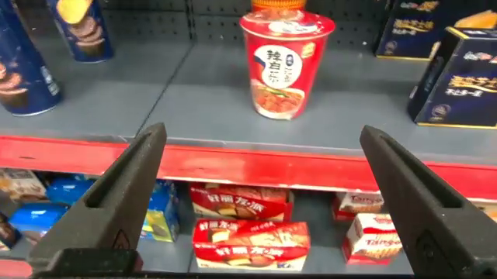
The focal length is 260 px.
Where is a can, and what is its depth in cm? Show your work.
Pixel: (76, 14)
Opposite edges: (62, 34), (103, 21)
Span in the image = √((103 − 62)² + (34 − 21)²) = 43 px
Physical span ≈ 6.4 cm
Distance = focal length × physical span / span in the image = 260 × 6.4 / 43 = 38.7 cm
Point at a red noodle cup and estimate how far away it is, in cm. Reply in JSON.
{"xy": [287, 33], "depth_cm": 27.0}
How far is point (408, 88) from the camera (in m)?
0.411
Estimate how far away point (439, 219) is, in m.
0.072
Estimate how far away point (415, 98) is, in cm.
33.3
